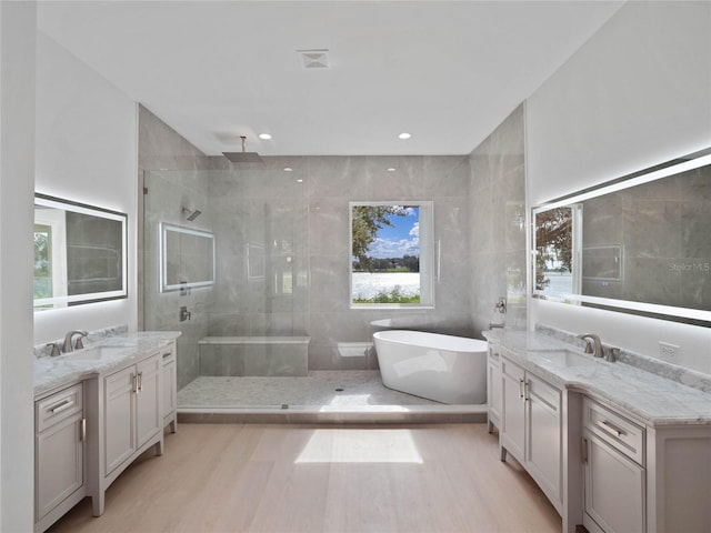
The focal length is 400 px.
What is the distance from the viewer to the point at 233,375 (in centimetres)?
386

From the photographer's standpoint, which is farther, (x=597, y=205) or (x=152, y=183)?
(x=152, y=183)

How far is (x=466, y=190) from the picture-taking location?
4738 millimetres

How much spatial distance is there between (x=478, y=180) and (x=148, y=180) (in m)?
3.28

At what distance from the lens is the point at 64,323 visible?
2553 millimetres

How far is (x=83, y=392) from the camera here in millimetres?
2129

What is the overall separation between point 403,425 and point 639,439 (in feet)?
6.68

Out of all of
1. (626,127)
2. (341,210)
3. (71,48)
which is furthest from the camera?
(341,210)

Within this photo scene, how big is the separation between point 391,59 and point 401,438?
2.72 metres

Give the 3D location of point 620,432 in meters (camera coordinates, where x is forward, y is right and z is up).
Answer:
(1.60, 1.05, -0.66)

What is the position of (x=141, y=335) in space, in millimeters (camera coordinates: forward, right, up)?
(3072, -1631, -530)

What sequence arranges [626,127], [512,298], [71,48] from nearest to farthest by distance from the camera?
[626,127]
[71,48]
[512,298]

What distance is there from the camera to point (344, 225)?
4762 millimetres

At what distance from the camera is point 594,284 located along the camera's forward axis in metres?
2.37

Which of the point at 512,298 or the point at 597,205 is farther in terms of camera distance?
the point at 512,298

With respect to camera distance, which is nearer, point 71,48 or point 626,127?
point 626,127

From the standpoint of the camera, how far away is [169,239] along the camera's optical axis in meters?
3.69

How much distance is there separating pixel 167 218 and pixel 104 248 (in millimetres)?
802

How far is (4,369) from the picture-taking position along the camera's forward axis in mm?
640

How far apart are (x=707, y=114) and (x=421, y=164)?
3.24 m

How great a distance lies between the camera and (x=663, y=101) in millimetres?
1878

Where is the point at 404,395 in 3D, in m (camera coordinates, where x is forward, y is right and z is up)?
(3.92, 0.48, -1.26)

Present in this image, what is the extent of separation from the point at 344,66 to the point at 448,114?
121cm
